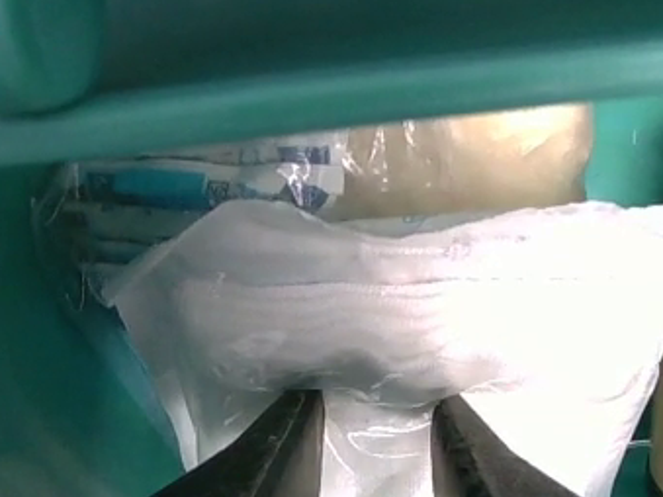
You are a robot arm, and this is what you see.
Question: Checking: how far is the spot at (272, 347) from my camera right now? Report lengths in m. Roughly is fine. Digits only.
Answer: 0.13

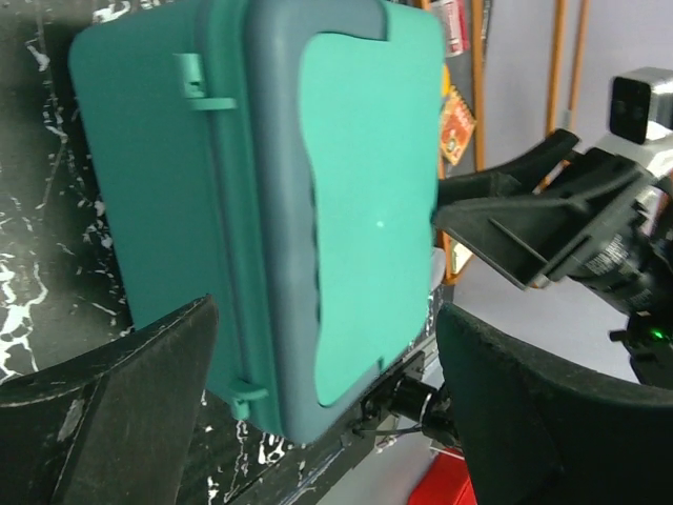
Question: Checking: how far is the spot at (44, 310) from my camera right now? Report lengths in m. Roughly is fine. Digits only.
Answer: 0.24

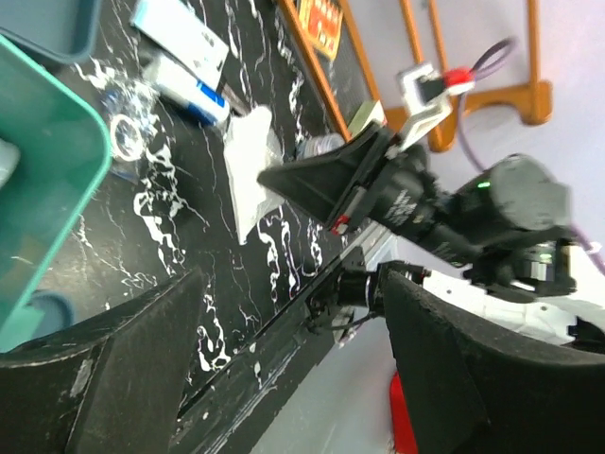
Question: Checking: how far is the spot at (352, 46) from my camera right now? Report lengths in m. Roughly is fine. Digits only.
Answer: 0.67

